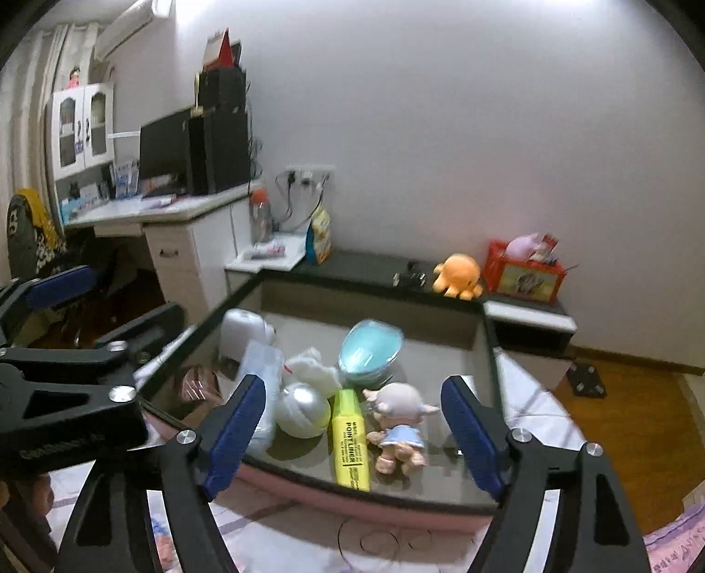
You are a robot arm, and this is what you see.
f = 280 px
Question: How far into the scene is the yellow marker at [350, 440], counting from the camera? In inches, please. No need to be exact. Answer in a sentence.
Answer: It's 7 inches away.

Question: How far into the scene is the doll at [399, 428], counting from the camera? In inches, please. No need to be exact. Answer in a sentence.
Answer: It's 7 inches away.

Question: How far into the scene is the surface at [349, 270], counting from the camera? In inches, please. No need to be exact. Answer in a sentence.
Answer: It's 46 inches away.

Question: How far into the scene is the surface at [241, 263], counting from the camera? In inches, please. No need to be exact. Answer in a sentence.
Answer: It's 44 inches away.

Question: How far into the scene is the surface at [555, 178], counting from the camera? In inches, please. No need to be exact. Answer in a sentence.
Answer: It's 37 inches away.

